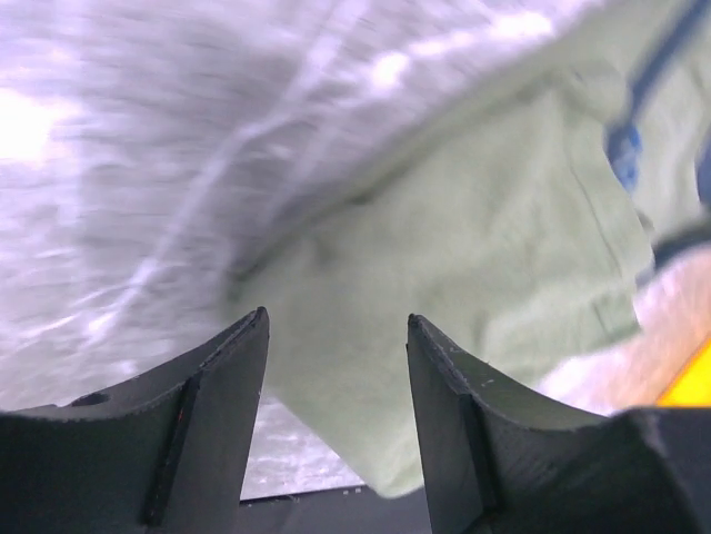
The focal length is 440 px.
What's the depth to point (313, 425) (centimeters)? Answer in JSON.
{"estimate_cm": 25.0}

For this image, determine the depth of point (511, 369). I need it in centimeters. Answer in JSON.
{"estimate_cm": 30.2}

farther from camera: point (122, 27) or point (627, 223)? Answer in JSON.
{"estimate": "point (627, 223)"}

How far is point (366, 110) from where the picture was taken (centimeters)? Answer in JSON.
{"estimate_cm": 18.4}

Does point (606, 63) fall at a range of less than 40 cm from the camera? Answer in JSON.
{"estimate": true}

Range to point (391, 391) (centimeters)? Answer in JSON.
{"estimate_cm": 25.9}

